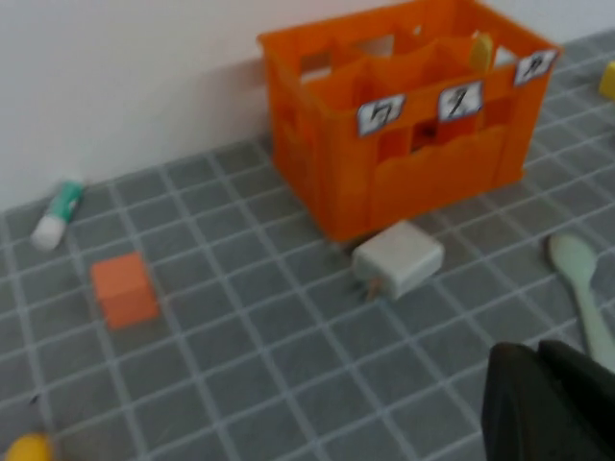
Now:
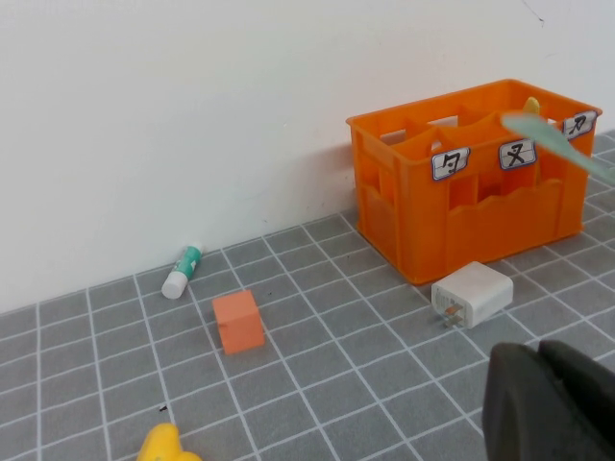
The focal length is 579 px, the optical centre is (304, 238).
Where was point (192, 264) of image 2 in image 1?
[71, 204]
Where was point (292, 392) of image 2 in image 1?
[188, 380]
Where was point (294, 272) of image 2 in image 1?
[197, 217]
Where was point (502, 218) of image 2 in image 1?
[435, 168]
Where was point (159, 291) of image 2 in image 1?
[30, 239]
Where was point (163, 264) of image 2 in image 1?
[37, 199]
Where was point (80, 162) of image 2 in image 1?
out of view
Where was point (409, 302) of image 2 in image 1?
[328, 262]
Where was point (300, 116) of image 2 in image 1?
[205, 23]
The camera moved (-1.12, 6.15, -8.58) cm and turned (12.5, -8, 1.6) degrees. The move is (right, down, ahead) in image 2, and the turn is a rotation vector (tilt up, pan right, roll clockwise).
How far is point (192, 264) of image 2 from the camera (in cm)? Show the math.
Same point in image 1: (71, 204)
Lens distortion: small
Without the rotation = (71, 204) rotated by (-12.5, 8, -1.6) degrees = (159, 335)
Shift in y = 335 - 264 = 71 px
Pixels from centre = 335 - 238 = 97 px
Depth = (focal length · move down - pixels from centre · move ahead) / shift = (579 · 6.15 - 97 · (-8.58)) / 71 = (3560.85 - (-832.26)) / 71 = 4393.11 / 71 = 61.9 cm
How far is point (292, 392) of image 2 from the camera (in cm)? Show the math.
Same point in image 1: (188, 380)
Lens distortion: small
Without the rotation = (188, 380) rotated by (-12.5, 8, -1.6) degrees = (271, 522)
Shift in y = 522 - 392 = 130 px
Pixels from centre = 522 - 238 = 284 px
Depth = (focal length · move down - pixels from centre · move ahead) / shift = (579 · 6.15 - 284 · (-8.58)) / 130 = (3560.85 - (-2436.72)) / 130 = 5997.57 / 130 = 46.1 cm
